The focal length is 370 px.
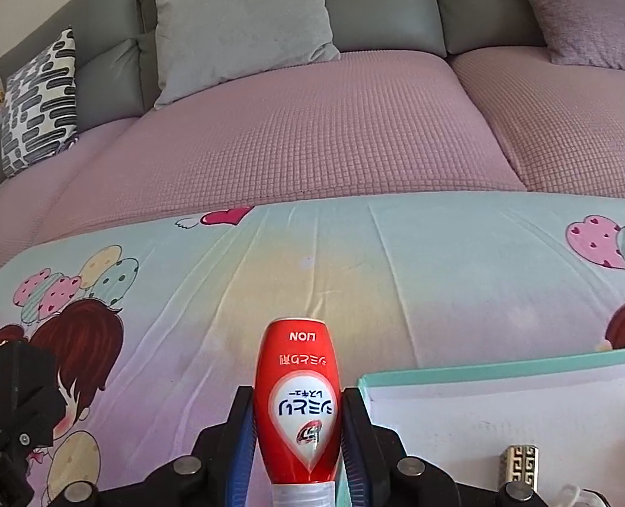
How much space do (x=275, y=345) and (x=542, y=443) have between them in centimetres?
15.2

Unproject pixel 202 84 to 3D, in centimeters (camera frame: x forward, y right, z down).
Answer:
(67.9, -22.0, -36.0)

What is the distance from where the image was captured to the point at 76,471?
189 mm

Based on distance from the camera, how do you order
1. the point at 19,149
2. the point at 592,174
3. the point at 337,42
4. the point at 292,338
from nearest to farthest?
the point at 292,338
the point at 592,174
the point at 337,42
the point at 19,149

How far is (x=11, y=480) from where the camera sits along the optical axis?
0.227 feet

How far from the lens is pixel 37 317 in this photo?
30.8 cm

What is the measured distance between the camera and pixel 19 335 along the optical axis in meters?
0.295

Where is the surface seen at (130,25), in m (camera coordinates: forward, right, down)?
(0.835, -0.522, -0.710)

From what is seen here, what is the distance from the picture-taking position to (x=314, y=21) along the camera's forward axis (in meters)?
0.625

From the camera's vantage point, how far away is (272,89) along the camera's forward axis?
0.584 m

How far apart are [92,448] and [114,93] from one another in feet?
3.276

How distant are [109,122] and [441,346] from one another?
1075 mm

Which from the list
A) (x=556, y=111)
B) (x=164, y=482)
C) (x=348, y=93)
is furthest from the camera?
(x=348, y=93)

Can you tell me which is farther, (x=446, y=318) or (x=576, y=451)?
(x=446, y=318)

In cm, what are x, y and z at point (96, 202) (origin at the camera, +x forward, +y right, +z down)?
(49.4, -33.2, -8.9)

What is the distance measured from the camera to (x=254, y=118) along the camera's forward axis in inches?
20.11

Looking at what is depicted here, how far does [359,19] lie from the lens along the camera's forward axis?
0.674 m

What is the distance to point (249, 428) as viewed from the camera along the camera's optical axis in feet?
0.302

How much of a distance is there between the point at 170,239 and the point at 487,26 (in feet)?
2.539

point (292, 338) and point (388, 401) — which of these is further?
point (388, 401)

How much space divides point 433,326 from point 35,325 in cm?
38.2

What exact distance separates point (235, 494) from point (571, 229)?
0.292 meters

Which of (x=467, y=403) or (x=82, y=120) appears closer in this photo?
(x=467, y=403)
